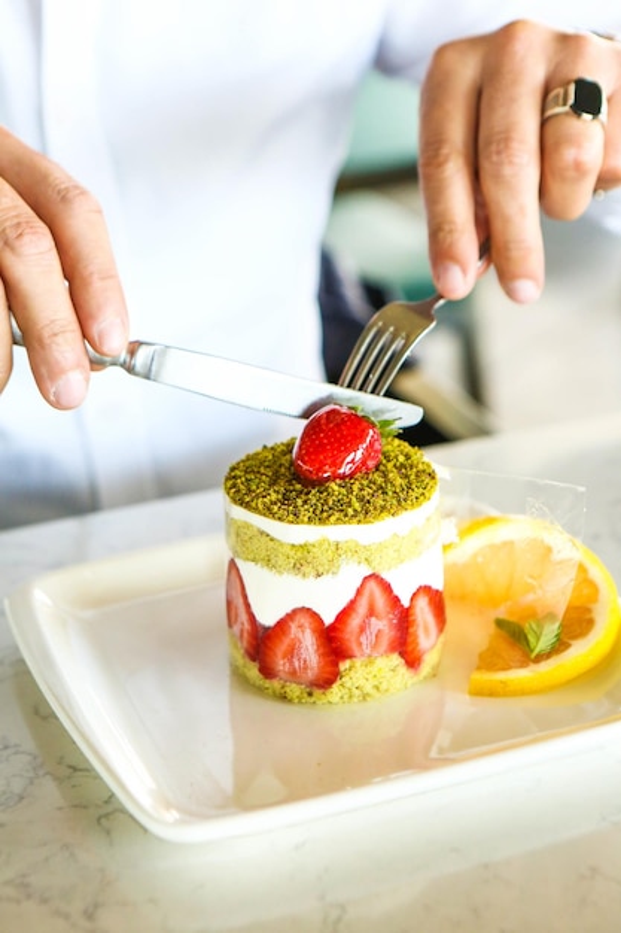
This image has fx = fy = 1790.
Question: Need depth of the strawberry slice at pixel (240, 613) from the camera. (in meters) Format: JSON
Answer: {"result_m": 0.604}

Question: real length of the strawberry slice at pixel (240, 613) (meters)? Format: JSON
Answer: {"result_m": 0.034}

